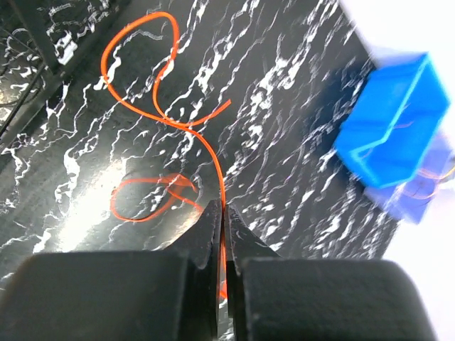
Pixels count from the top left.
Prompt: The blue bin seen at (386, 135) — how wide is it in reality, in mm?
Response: 174mm

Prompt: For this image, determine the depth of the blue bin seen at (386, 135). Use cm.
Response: 50.1cm from the camera.

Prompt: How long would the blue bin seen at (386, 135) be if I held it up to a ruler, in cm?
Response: I'd put the blue bin seen at (386, 135) at 27.5cm.

